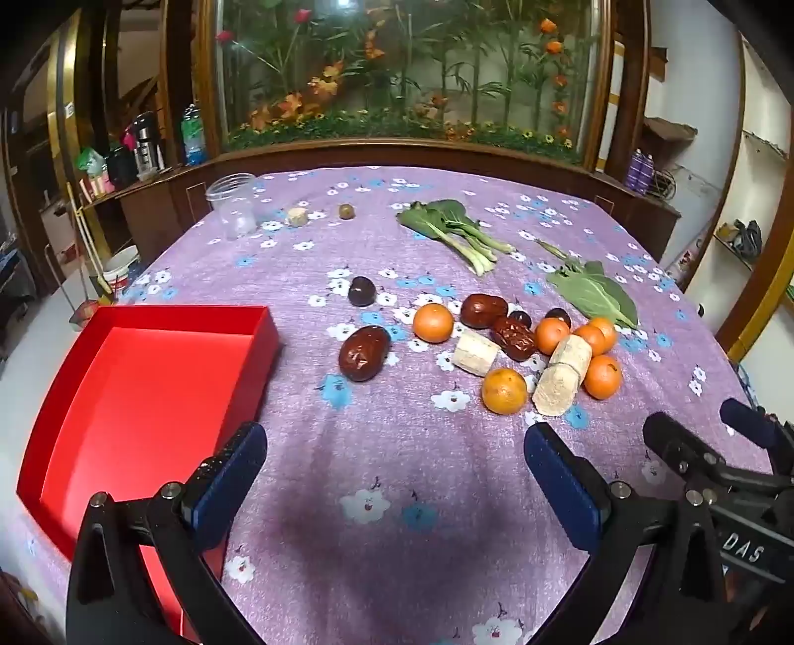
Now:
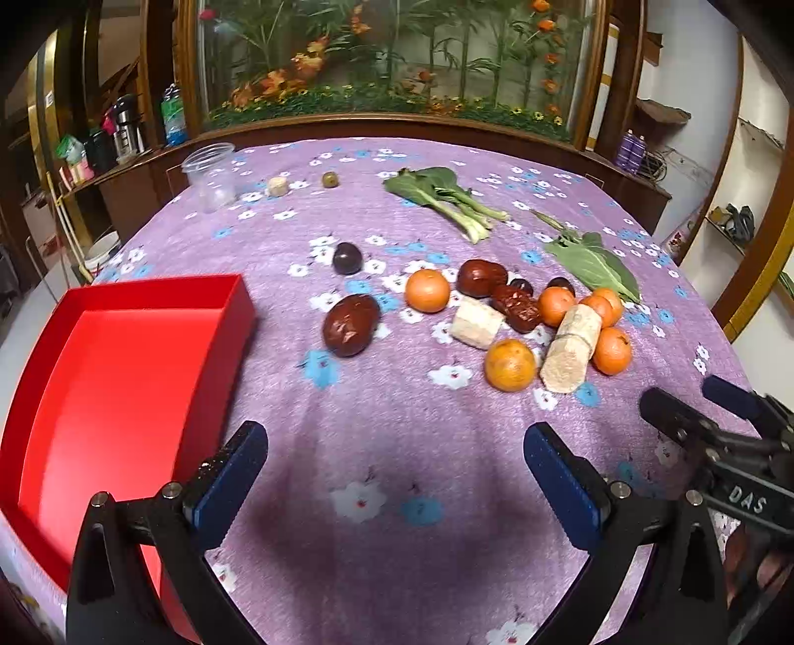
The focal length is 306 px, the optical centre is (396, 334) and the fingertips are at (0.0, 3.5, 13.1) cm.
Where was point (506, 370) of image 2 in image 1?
[499, 395]
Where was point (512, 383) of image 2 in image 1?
[505, 407]
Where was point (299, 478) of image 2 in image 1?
[315, 485]
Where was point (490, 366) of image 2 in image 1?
[485, 392]
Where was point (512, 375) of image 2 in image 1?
[505, 400]
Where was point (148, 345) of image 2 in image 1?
[179, 363]
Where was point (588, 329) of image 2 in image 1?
[577, 358]
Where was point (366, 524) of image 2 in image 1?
[371, 525]
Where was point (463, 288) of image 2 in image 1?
[466, 320]
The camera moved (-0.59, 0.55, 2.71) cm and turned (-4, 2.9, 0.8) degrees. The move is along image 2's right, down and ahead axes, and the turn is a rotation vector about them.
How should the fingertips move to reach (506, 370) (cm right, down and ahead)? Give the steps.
Same point in image 1: (499, 395)
Lens distortion: small
With the camera's turn undone = (499, 395) rotated by (4, -2.9, -0.8) degrees = (482, 371)
Shift in x = 482 - 506 = -24 px
Pixels from centre = 482 - 396 = 86 px
Depth = (focal length * move right - pixels from centre * move ahead) / shift = (306 * (-0.59) - 86 * 2.71) / (-24) = (-180.54 - 233.06) / (-24) = -413.6 / (-24) = 17.2 cm
Right of the camera ~ 6.6 cm
Down from the camera ~ 2.1 cm
Offset = (right, down, depth) - fingertips = (6.6, 2.1, 17.2) - (0.0, 3.5, 13.1) = (6.6, -1.4, 4.1) cm
Between the fingers? no
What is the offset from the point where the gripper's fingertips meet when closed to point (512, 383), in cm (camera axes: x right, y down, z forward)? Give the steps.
Same point in image 1: (505, 407)
Lens distortion: small
With the camera's turn undone = (505, 407) rotated by (4, -2.9, -0.8) degrees = (487, 382)
Shift in x = 487 - 512 = -25 px
Pixels from centre = 487 - 396 = 91 px
Depth = (focal length * move right - pixels from centre * move ahead) / shift = (306 * (-0.59) - 91 * 2.71) / (-25) = (-180.54 - 246.61) / (-25) = -427.15 / (-25) = 17.1 cm
Right of the camera ~ 6.9 cm
Down from the camera ~ 2.9 cm
Offset = (right, down, depth) - fingertips = (6.9, 2.9, 17.1) - (0.0, 3.5, 13.1) = (6.9, -0.6, 4.0) cm
Between the fingers? no
